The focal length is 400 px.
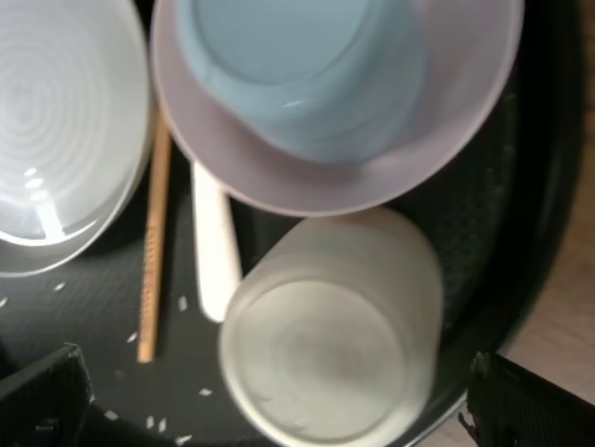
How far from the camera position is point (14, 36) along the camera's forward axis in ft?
0.711

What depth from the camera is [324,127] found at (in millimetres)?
116

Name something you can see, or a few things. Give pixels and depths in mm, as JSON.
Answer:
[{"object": "white cup", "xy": [332, 329], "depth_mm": 103}, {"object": "bowl", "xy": [294, 186], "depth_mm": 160}]

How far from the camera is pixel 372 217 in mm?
152

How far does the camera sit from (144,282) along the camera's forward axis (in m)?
0.208

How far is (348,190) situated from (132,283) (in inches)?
5.19

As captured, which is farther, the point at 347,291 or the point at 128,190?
the point at 128,190

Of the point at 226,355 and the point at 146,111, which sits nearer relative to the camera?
the point at 226,355

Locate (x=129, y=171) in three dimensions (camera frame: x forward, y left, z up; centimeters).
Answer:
(20.4, 8.7, 2.7)

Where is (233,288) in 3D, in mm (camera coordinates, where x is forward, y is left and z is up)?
(196, 31, -32)

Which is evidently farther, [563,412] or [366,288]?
[366,288]

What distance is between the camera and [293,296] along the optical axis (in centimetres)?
10.5

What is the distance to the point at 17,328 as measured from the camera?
0.238 m

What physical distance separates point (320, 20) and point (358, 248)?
61 mm

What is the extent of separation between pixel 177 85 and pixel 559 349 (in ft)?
0.621

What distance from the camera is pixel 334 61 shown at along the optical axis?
9.3 centimetres

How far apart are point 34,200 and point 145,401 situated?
13.1 cm

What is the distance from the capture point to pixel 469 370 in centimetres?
16.9
